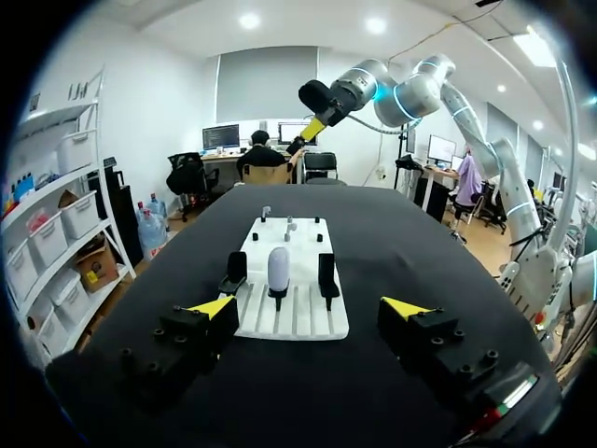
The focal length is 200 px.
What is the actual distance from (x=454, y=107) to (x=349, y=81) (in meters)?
0.445

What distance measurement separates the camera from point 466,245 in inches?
66.27

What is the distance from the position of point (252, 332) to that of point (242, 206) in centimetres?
40.9

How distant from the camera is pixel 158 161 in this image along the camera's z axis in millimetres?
1758

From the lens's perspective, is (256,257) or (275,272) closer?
(275,272)

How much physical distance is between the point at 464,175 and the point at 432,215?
2.534 ft

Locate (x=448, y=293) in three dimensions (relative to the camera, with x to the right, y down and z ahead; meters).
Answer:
(0.220, 0.103, 0.237)

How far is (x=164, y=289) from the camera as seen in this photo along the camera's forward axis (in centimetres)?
22.7

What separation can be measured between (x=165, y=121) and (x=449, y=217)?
13.784ft

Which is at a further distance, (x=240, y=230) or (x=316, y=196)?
(x=316, y=196)

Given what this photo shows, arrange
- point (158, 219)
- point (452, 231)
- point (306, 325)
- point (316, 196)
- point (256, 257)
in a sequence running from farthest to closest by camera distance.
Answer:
1. point (452, 231)
2. point (158, 219)
3. point (316, 196)
4. point (256, 257)
5. point (306, 325)

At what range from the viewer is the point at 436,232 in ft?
1.376

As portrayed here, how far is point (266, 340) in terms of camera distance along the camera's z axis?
7.20 inches

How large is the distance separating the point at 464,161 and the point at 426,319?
2.296m

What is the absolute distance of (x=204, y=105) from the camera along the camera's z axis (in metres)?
2.351

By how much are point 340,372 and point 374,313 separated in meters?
0.092

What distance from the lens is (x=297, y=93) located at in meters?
2.338

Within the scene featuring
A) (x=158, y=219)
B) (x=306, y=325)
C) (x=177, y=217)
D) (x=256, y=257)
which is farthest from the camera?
(x=177, y=217)

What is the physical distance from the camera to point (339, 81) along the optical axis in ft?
1.159

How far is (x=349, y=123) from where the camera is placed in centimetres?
254.8

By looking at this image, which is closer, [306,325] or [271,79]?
[306,325]

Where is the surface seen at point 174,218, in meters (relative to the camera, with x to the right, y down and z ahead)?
(-1.725, -0.117, 2.134)

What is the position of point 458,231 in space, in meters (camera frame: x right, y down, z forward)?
(1.932, 0.052, 1.978)
